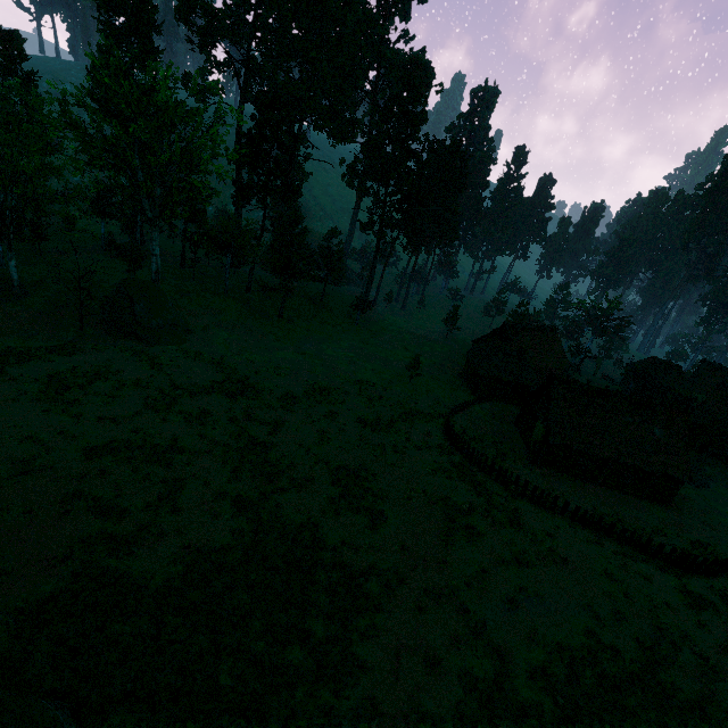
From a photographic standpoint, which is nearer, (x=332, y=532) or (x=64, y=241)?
(x=332, y=532)

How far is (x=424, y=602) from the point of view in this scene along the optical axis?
650 inches

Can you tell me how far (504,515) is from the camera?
71.4 ft

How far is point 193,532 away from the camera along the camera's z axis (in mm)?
17109

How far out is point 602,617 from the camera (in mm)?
17188

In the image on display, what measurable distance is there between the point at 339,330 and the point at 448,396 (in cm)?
2005

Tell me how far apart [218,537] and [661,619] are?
2153cm

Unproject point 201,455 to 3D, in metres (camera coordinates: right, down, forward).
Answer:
(-9.85, 5.57, 22.12)

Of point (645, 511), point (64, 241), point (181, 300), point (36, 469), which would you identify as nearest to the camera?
point (36, 469)

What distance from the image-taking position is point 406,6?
61.9 meters

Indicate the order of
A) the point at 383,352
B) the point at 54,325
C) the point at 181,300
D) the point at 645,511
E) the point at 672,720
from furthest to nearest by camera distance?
the point at 383,352 > the point at 181,300 > the point at 54,325 > the point at 645,511 > the point at 672,720

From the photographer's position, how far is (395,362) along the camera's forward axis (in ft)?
156

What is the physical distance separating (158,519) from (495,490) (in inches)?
790

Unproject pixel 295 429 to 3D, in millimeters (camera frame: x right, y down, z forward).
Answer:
(-5217, 4958, 27594)

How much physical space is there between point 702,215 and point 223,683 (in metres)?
110

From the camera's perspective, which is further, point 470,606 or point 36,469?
point 36,469

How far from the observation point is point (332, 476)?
23.5 metres

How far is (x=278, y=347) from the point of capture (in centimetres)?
4284

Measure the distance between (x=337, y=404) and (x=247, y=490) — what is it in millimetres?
14120

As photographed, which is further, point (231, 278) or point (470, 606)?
point (231, 278)

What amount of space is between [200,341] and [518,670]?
120 feet

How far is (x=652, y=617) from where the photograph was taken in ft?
57.2

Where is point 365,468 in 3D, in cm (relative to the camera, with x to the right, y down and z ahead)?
(12, 719, 2514)
